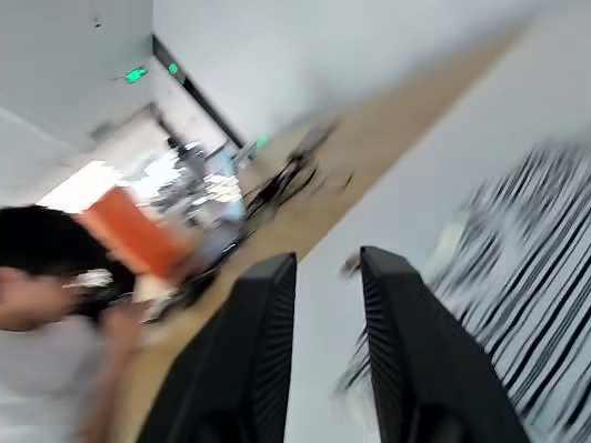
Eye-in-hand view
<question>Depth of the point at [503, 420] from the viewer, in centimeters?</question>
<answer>That's 4.7 cm.</answer>
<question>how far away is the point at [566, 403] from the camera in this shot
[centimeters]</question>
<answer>Approximately 18.4 cm.</answer>
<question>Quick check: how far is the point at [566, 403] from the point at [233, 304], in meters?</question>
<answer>Around 0.225 m, point to point.</answer>
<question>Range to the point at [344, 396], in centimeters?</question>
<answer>Depth: 29.5 cm.</answer>
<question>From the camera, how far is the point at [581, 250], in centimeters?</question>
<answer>The depth is 24.9 cm.</answer>
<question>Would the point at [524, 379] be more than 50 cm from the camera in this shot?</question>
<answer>no</answer>
